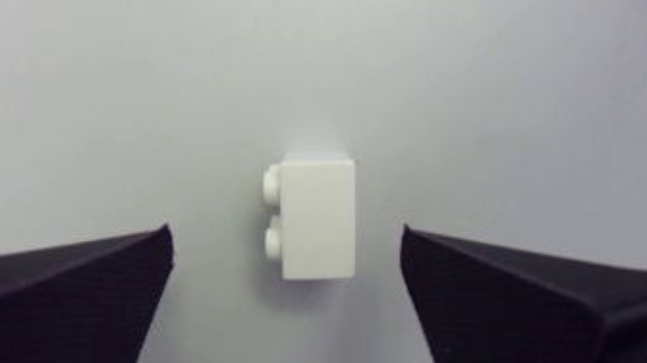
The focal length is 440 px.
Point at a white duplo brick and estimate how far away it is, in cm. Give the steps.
Position in the image: (313, 215)
Edges: (309, 153), (309, 279)
Size in pixels = 279 − 153 = 126 px
Real size ≈ 3.3 cm
Depth = focal length × real size / size in pixels = 440 × 3.3 / 126 = 11.5 cm
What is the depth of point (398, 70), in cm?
13.8
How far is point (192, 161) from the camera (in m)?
0.143
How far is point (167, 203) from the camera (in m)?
0.143
